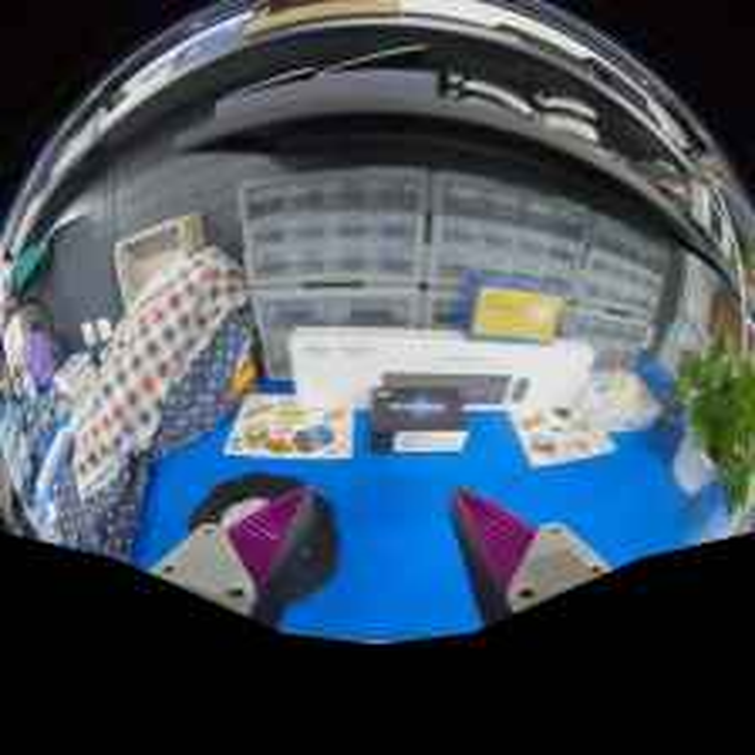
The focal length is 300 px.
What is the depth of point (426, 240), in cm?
41.0
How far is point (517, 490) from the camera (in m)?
0.376
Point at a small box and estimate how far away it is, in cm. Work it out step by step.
Pixel: (412, 419)
Edge pixels: (372, 419), (466, 419)
Span in the image = 466 - 372 = 94 px
Physical span ~ 14.2 cm
Depth = focal length * physical span / span in the image = 300 * 14.2 / 94 = 45.3 cm
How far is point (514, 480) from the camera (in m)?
0.391
